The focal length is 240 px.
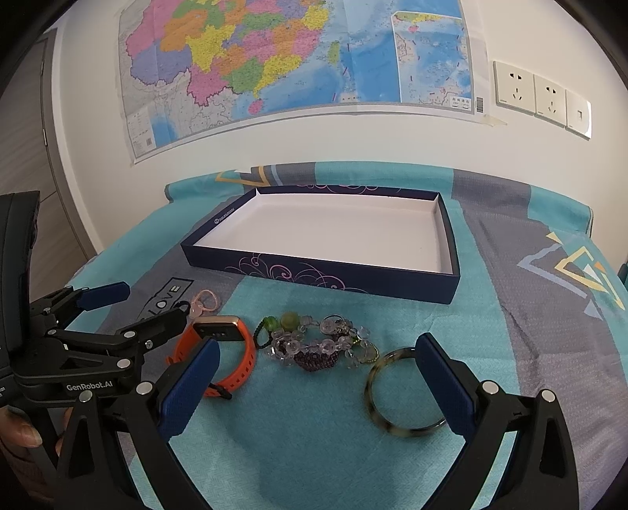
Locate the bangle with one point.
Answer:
[400,392]

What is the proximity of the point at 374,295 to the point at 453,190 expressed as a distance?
11.68 inches

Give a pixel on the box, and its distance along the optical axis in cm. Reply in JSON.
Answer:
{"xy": [325, 278], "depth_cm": 20.7}

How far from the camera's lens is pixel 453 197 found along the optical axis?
1.196 ft

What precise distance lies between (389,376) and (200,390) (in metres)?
0.114

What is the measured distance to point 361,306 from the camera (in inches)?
7.62

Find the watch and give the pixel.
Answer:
[223,353]

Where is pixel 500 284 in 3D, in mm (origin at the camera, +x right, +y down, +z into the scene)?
(181, 13, 185)

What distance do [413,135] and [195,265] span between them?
0.397 meters

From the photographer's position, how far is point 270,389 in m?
0.144

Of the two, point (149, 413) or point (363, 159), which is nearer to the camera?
point (149, 413)

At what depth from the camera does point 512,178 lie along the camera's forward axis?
312mm

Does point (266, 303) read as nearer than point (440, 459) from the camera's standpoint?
No

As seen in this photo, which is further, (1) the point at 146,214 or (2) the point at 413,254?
(1) the point at 146,214

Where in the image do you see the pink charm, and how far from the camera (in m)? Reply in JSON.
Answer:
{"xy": [204, 302], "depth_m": 0.221}

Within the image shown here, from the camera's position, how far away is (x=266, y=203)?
0.388 m

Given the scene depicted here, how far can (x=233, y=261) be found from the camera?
0.773 feet

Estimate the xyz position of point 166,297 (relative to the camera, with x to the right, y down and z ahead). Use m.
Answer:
(-0.167, 0.030, 0.231)

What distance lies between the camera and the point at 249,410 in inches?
5.20

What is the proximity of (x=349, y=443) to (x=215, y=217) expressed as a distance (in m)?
0.309

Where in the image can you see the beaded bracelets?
(318, 345)

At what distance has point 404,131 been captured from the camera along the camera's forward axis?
1.131 ft
